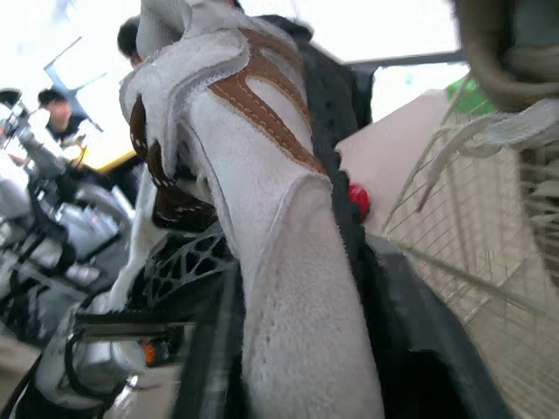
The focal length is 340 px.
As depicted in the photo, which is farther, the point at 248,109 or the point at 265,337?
the point at 248,109

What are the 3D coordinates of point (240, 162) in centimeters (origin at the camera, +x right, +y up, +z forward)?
(-0.8, 1.0, 6.8)

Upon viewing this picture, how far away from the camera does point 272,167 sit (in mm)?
66

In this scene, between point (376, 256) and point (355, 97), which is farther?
point (355, 97)

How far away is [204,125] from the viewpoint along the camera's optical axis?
0.255 feet

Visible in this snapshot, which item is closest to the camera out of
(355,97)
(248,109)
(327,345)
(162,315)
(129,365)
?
(327,345)

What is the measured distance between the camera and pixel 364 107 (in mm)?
849

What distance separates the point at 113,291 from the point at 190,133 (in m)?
0.135

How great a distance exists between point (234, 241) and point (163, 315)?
8.8 centimetres

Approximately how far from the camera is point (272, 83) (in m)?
0.093

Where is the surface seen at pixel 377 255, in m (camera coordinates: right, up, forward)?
(0.020, -0.009, 0.072)

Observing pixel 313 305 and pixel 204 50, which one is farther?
pixel 204 50

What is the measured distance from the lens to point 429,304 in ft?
0.207

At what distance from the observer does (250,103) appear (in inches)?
3.09

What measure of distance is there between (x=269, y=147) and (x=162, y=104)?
1.45 inches

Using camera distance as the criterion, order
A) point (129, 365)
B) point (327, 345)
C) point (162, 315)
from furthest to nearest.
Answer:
point (129, 365) > point (162, 315) > point (327, 345)

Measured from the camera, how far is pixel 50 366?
244mm

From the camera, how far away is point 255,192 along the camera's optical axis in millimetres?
64

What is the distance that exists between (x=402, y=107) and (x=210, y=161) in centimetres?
75.3

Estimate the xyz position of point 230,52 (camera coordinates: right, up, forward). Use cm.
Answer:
(-1.4, 4.3, 9.3)

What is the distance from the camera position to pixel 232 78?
0.086 m

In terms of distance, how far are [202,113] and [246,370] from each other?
0.184 ft
